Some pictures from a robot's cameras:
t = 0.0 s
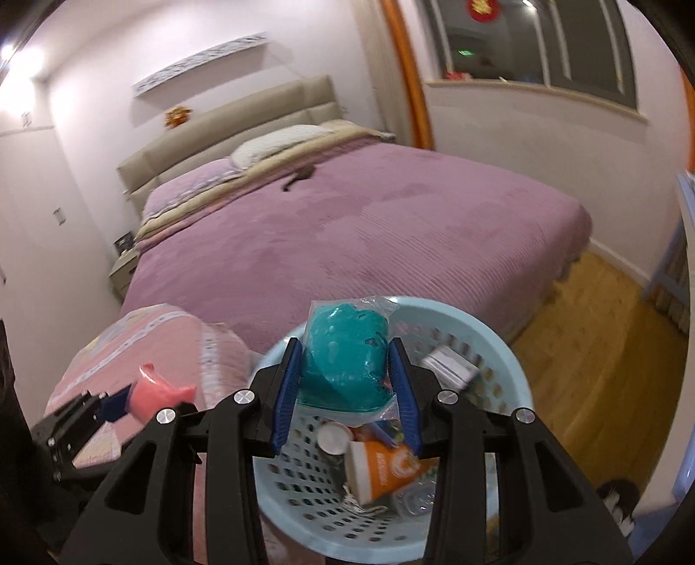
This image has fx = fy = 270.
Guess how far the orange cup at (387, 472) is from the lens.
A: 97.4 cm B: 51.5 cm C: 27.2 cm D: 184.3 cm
C
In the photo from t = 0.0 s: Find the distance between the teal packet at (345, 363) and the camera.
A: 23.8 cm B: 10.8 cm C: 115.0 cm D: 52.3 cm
B
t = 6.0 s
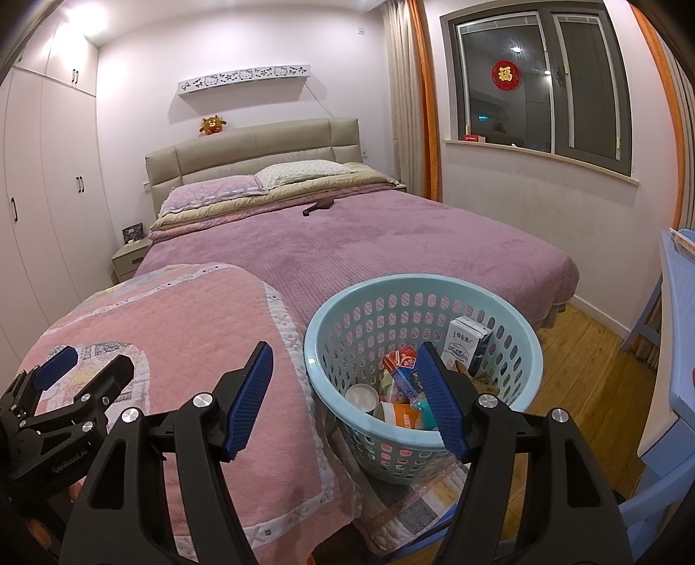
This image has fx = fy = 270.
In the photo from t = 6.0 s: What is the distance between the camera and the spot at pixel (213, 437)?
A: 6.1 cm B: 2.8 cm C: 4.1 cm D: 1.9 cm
A
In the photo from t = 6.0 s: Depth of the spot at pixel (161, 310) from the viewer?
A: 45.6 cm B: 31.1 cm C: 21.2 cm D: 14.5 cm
B
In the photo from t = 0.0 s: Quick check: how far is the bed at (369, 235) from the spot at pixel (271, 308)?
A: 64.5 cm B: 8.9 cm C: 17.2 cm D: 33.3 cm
D
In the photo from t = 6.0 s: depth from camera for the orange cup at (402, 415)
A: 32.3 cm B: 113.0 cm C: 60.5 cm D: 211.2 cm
A
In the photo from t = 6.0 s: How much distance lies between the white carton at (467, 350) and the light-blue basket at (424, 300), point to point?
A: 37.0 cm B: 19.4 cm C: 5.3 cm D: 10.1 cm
D
